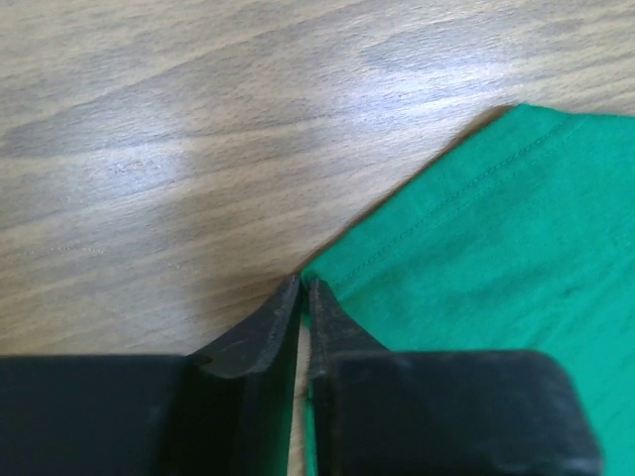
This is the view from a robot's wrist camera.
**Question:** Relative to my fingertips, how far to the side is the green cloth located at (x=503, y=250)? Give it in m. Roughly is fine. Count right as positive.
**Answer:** 0.08

